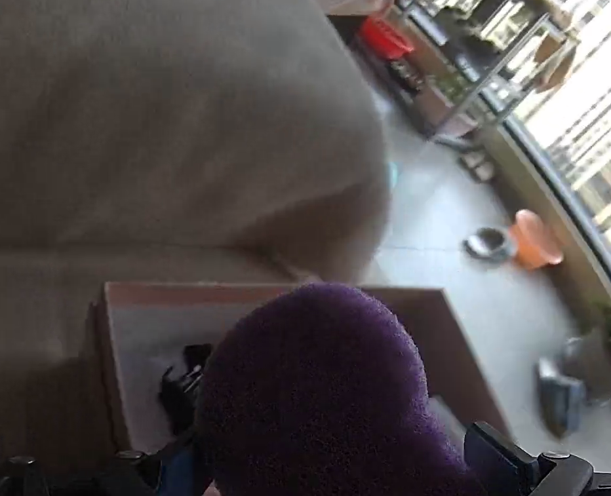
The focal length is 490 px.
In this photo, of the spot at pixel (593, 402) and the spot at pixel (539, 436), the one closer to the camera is the spot at pixel (539, 436).
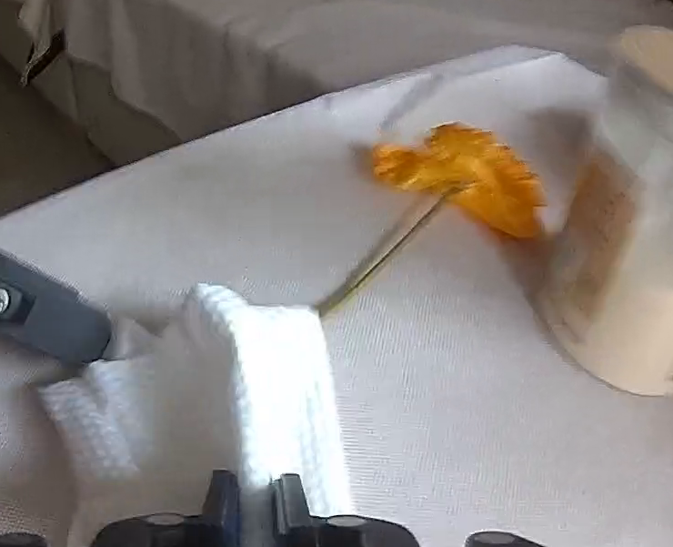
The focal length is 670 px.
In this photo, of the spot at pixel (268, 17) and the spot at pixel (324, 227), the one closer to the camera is the spot at pixel (324, 227).
